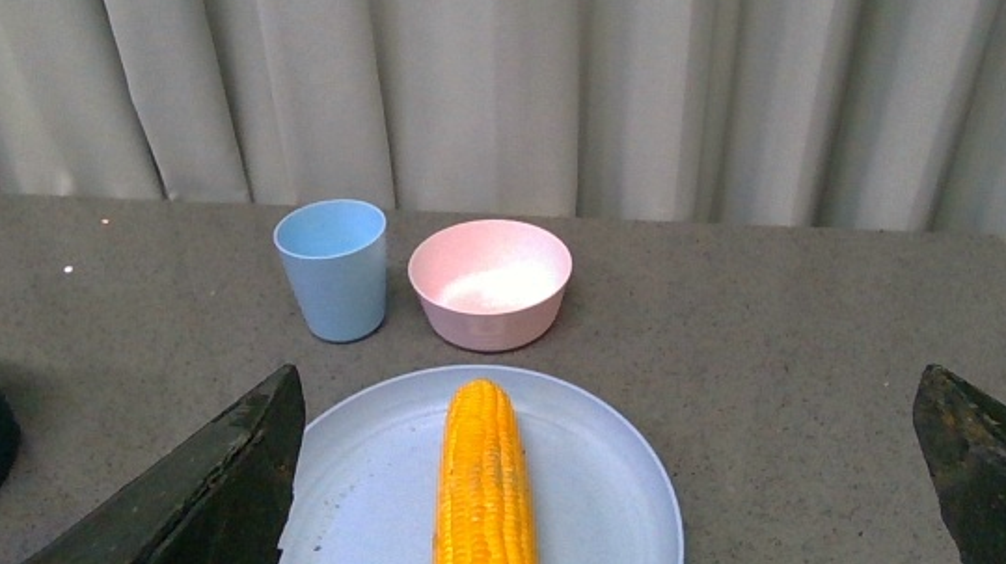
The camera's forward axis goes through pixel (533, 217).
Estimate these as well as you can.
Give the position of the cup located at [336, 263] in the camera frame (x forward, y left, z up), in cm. (49.9, 13.3, -3.1)
